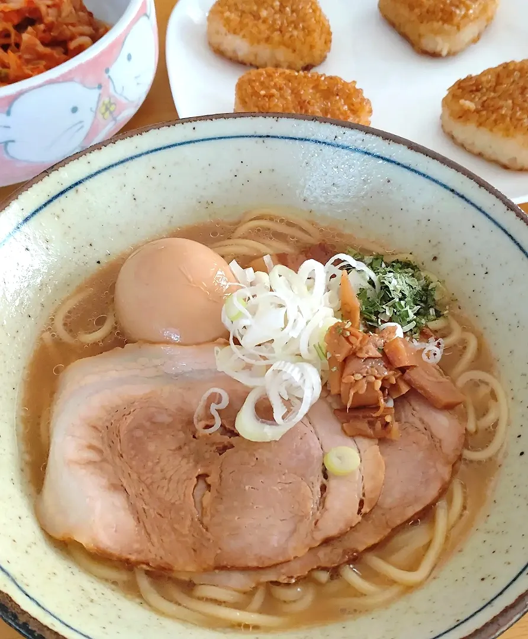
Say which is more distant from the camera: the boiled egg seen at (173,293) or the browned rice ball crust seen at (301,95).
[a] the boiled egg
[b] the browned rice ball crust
b
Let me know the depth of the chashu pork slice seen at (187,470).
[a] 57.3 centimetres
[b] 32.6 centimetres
b
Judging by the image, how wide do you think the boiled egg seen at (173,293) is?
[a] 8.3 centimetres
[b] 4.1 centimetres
b
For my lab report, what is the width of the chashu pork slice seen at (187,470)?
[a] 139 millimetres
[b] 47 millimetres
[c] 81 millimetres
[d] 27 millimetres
c
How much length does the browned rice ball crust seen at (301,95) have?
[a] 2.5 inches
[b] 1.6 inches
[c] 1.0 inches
a
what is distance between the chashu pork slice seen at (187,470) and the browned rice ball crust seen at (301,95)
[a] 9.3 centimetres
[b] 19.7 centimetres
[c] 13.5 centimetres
b
